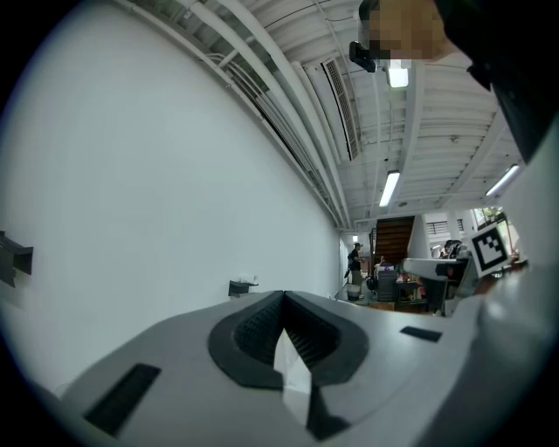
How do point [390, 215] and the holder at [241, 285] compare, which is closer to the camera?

Going with the holder at [241, 285].

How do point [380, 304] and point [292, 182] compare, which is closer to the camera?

Going with point [292, 182].

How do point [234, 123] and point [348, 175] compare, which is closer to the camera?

Going with point [234, 123].

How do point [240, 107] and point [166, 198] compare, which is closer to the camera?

Going with point [166, 198].

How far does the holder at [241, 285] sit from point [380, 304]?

roughly 3.91 m

